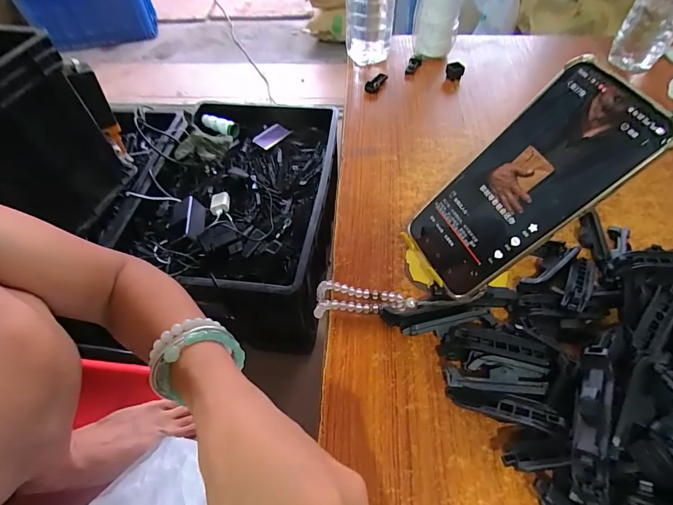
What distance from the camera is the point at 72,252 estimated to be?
25.5 centimetres

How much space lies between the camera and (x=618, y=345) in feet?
0.828

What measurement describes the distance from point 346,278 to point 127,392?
13.34 inches

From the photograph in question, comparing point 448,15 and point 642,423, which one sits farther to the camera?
point 448,15

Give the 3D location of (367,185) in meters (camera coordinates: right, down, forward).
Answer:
(0.035, -0.076, 0.408)

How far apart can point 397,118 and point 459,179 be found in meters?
0.240

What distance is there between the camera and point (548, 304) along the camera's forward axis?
295 millimetres

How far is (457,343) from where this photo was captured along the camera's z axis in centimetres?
27.3

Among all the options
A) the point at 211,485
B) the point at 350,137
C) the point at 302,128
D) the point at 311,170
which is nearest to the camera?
the point at 211,485

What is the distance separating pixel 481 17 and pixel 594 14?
0.930 feet

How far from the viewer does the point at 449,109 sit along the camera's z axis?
1.612ft

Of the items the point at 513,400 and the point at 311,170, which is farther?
the point at 311,170

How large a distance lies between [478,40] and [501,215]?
1.613ft

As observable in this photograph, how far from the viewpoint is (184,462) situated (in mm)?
371

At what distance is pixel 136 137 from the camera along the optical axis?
3.279 feet

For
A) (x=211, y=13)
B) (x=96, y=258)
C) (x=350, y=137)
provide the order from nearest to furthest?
(x=96, y=258)
(x=350, y=137)
(x=211, y=13)

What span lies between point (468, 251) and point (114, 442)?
16.83 inches

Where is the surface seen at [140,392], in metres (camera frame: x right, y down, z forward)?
(-0.250, 0.179, 0.461)

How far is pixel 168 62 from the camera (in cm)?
182.1

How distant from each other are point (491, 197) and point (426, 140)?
0.209 meters

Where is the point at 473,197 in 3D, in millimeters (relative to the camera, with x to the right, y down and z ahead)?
(105, -42, 276)

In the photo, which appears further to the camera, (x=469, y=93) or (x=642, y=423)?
(x=469, y=93)

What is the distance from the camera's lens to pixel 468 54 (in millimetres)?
572
